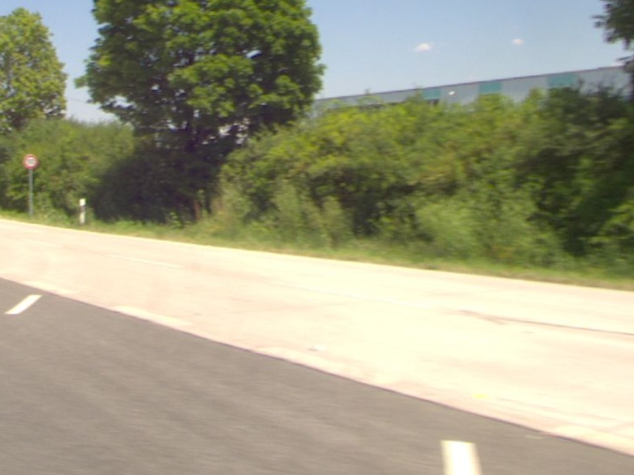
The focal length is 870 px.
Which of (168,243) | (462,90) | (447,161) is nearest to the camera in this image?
(447,161)

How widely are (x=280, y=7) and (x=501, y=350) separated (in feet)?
75.7

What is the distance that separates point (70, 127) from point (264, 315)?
39.9 m

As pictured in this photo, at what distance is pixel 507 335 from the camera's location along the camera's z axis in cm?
927

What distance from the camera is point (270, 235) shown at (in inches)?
911

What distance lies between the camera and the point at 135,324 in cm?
907

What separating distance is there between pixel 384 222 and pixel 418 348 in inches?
533

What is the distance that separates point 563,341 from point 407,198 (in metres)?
11.9

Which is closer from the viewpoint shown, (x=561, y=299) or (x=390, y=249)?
(x=561, y=299)

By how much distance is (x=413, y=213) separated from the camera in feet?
71.1

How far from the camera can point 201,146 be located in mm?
31759

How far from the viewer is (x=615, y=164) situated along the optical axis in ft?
57.6

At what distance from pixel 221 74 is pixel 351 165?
8.44 m

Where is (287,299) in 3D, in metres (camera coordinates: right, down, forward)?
(-0.42, 0.79, 11.64)

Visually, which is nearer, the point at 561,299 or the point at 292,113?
the point at 561,299

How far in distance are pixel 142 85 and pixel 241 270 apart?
54.3 ft

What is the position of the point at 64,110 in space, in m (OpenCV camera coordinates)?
(-15.95, -7.70, 52.87)

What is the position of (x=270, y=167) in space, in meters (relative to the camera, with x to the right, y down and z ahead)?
(-1.50, -2.12, 27.36)

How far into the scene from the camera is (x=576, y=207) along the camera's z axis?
1789 centimetres

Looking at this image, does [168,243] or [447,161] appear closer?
[447,161]

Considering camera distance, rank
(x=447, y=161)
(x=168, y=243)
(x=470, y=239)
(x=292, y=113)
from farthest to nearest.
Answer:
1. (x=292, y=113)
2. (x=168, y=243)
3. (x=447, y=161)
4. (x=470, y=239)

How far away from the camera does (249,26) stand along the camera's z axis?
28817 mm

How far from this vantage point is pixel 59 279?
1311cm
